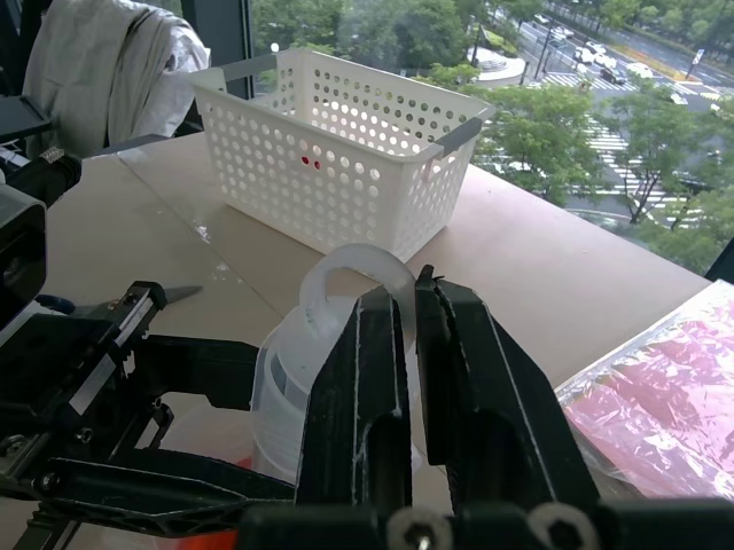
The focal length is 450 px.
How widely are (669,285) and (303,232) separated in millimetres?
343

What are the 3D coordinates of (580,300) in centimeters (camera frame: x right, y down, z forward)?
(19.6, 2.3, 38.8)

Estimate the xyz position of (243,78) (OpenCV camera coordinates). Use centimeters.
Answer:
(-12.3, -21.4, 49.1)

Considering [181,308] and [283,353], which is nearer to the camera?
[283,353]

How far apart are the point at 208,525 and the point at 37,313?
8.6cm

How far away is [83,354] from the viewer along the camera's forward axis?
13.1 centimetres

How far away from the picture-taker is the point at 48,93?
3.693 ft

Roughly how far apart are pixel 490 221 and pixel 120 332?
398mm

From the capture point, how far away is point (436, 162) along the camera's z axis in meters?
0.356

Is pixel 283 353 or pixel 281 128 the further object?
pixel 281 128

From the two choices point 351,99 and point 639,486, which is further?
point 351,99

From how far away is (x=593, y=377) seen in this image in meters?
0.311

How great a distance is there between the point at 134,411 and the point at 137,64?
1116mm

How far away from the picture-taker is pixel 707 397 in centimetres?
31.1

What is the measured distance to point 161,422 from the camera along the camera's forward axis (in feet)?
0.529

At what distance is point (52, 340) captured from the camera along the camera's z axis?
132mm

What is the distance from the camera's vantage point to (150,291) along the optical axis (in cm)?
16.0
